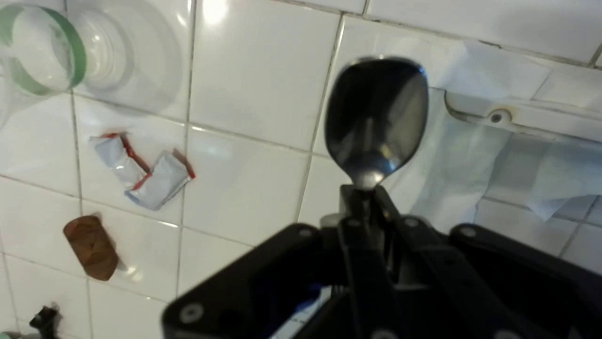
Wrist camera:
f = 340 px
Please work out how wide the silvery metal spoon is. In cm, please. A rough figure will do. Answer in JSON.
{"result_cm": 5}
Tell me the distance from the viewpoint to the silvery metal spoon. In cm, please. A rough figure will do. Answer in JSON.
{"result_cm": 15}
